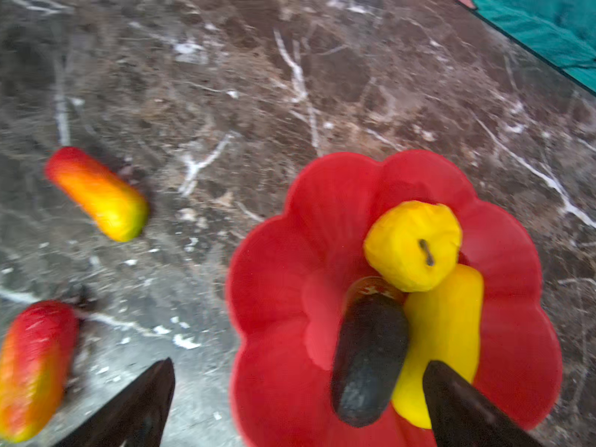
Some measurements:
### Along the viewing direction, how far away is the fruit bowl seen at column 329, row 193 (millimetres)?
215mm

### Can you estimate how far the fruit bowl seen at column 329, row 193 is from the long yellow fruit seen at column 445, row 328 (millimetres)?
129mm

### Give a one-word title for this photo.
Fruit

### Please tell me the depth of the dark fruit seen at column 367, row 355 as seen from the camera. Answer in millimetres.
177mm

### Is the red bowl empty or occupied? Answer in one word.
Occupied

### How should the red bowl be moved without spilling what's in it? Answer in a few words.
Keep it level and move slowly

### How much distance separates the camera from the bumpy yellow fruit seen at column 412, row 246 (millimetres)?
181mm

